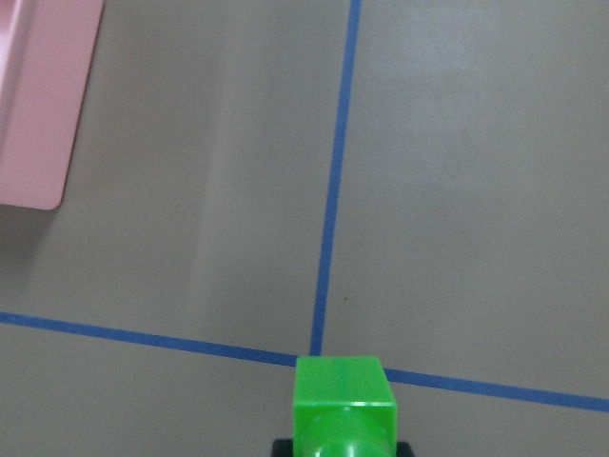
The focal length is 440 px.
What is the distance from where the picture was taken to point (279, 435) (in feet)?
1.209

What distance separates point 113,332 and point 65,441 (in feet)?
0.342

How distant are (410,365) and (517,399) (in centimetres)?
8.6

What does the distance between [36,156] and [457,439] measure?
0.418 meters

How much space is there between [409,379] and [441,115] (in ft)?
0.741

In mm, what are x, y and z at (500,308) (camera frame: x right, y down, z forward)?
(159, 67, 359)

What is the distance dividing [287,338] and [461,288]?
152mm

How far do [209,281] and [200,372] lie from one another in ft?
0.260

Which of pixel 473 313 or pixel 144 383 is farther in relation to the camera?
pixel 144 383

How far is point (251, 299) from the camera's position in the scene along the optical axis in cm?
38.5

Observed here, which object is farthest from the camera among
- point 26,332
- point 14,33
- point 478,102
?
point 26,332

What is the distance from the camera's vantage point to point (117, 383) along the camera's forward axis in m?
0.391

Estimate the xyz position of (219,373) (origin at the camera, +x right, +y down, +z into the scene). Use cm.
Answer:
(-7.5, 12.7, 38.1)

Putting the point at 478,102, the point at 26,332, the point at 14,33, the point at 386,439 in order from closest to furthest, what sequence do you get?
the point at 386,439
the point at 14,33
the point at 478,102
the point at 26,332

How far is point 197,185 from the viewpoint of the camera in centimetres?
40.4

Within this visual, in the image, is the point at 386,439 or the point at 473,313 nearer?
the point at 386,439

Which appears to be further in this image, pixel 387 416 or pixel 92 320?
pixel 92 320

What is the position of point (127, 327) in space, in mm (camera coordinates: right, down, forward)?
(-161, 90, 396)

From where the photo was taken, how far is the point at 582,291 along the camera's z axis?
1.157 feet

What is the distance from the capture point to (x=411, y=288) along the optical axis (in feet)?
1.213

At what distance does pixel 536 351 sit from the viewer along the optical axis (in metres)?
0.351

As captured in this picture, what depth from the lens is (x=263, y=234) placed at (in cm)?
39.1

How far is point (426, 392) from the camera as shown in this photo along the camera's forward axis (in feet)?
1.175
